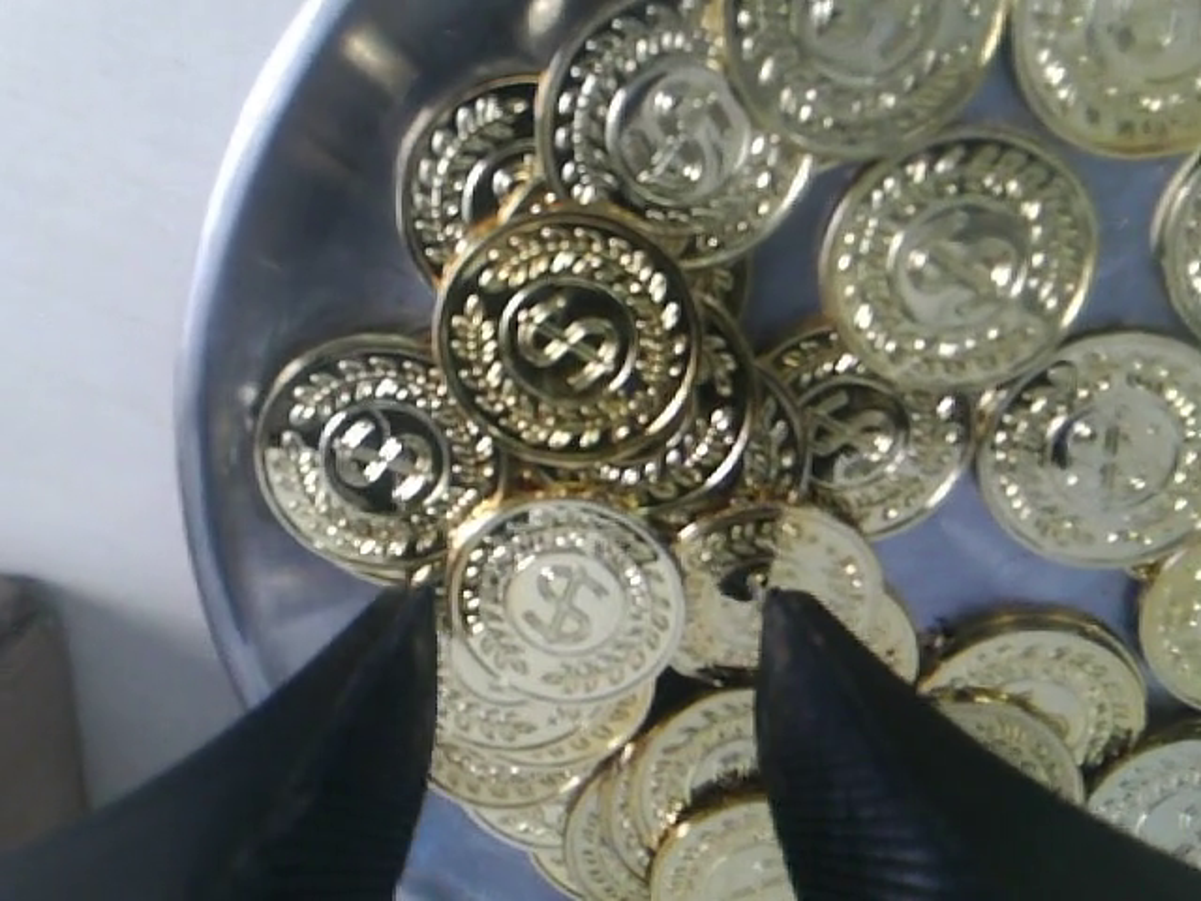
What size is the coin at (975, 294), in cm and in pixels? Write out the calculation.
Real span: about 3.3 cm
Endpoints: (912, 152), (1013, 377)
Apparent span = sqrt((1013 - 912)^2 + (377 - 152)^2) = 247 px
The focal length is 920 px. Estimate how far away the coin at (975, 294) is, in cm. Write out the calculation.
Depth = focal length * real span / apparent span = 920 * 3.3 / 247 = 12.3 cm
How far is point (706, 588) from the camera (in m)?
0.13
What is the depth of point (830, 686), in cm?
9.1
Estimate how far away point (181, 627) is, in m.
0.15
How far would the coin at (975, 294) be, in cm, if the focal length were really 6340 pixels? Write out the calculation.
Depth = focal length * real span / apparent span = 6340 * 3.3 / 247 = 84.7 cm
